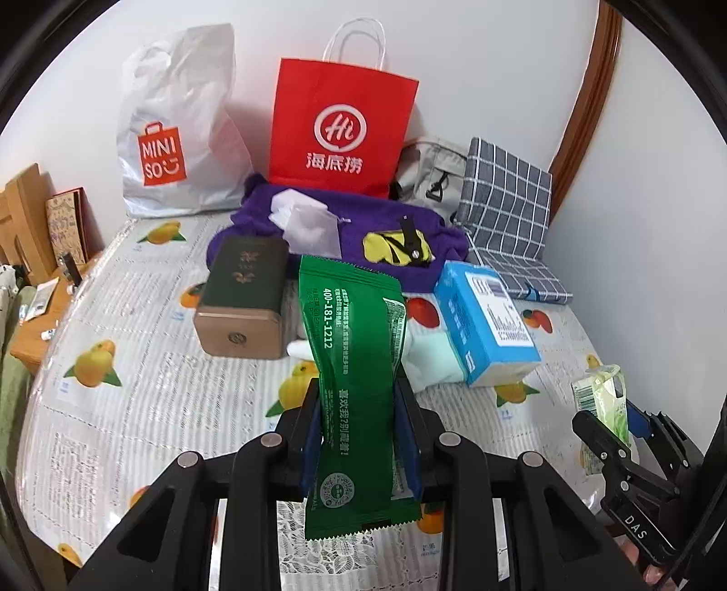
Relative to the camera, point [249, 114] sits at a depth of 42.3 cm.
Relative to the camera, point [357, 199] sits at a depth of 48.0 cm.
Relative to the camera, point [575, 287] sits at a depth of 58.5 cm.
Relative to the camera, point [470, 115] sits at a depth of 47.9 cm.
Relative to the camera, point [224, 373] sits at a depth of 24.6 cm.
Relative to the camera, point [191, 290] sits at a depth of 30.2 cm.
